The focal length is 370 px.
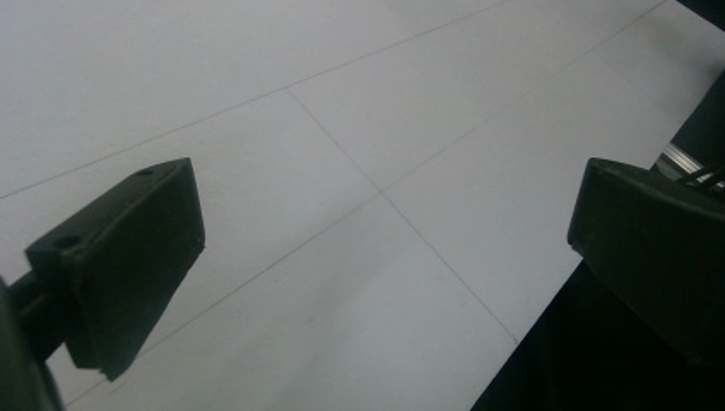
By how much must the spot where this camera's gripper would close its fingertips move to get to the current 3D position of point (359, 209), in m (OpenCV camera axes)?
(-0.006, 0.007, 0.098)

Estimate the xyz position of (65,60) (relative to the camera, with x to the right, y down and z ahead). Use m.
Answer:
(-0.164, -0.080, 0.203)

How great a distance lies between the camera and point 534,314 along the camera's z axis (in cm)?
20.2

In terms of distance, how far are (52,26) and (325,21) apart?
16.9 centimetres

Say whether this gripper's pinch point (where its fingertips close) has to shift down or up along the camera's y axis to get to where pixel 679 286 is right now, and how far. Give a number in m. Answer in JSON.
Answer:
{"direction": "down", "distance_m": 0.018}

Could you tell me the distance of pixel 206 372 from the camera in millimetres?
149

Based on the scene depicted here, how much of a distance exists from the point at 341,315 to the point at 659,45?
0.478 m

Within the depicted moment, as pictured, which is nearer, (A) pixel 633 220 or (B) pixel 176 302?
(A) pixel 633 220

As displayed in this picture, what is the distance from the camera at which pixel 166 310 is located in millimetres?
156

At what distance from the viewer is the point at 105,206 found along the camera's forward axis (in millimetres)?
64

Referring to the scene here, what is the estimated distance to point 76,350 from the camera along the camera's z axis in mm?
56

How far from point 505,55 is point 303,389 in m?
0.304

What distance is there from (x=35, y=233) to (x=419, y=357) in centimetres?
17.8

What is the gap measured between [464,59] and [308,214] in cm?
19.8

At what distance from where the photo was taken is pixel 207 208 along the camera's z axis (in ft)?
0.601

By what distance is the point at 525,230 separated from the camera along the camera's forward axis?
230mm

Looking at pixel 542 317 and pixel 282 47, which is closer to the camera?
pixel 542 317

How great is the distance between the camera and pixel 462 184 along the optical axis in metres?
0.235

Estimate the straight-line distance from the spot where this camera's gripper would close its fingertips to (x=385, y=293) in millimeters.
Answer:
92

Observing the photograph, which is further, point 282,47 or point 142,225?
point 282,47

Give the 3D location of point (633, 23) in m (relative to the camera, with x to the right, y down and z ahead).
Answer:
(0.312, -0.210, 0.424)

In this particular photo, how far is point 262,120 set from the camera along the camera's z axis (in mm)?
218

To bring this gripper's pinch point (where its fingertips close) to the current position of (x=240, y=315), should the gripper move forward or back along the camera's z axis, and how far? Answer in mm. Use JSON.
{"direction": "forward", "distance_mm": 55}

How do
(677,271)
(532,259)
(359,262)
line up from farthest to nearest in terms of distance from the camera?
(532,259), (359,262), (677,271)

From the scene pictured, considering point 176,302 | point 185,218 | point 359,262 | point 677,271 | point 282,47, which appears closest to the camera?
point 677,271

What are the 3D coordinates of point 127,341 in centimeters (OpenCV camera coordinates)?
(-4.1, 2.3, 6.3)

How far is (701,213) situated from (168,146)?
0.686 feet
